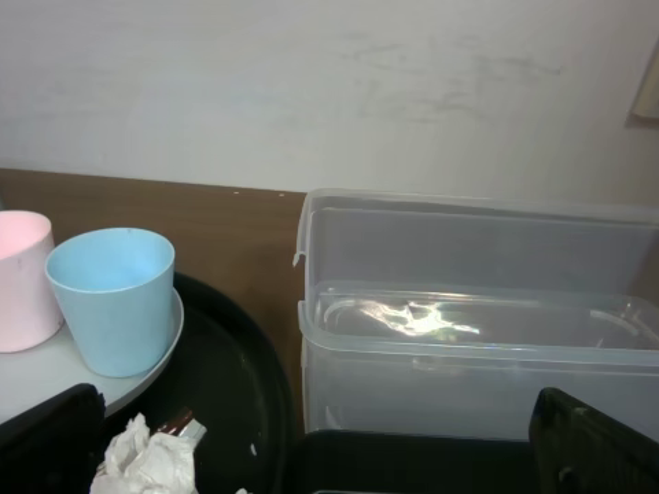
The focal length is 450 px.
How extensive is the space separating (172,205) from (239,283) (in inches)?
8.03

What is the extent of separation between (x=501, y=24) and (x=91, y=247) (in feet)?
1.620

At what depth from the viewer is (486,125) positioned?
57.7 cm

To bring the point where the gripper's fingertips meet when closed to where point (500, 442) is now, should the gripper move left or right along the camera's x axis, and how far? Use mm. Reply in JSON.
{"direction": "right", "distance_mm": 95}

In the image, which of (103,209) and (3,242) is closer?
(3,242)

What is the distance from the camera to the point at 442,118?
57.5 cm

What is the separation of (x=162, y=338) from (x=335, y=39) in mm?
410

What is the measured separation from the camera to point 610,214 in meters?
0.389

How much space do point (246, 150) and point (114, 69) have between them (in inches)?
7.67

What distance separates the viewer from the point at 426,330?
0.383 metres

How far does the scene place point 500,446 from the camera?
0.242 m

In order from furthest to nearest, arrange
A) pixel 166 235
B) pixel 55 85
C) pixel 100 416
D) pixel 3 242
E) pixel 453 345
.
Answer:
pixel 55 85, pixel 166 235, pixel 3 242, pixel 453 345, pixel 100 416

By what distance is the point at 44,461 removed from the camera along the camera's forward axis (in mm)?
74

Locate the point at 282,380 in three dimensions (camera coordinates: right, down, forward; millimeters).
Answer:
(-33, 91, 304)

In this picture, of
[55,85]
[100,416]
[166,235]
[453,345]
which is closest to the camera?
[100,416]

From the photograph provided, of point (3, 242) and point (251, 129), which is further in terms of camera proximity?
point (251, 129)

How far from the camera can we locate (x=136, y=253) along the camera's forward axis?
1.027 feet

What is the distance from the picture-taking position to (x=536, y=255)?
1.326 feet

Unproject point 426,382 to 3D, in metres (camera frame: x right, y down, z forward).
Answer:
(0.050, 0.070, 0.231)

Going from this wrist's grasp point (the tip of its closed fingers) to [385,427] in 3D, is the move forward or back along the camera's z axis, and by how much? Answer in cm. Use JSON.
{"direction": "forward", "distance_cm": 16.1}

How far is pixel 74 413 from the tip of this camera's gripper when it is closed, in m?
0.047

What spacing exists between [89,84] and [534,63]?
561 mm

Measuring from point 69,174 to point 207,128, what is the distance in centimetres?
22.6

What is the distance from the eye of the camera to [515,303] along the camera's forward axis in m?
0.423

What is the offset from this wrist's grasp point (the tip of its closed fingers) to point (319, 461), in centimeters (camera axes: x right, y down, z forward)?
(-0.2, 8.2, 14.7)

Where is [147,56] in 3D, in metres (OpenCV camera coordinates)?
(-0.230, -0.240, 0.552)

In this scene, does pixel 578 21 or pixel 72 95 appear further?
pixel 72 95
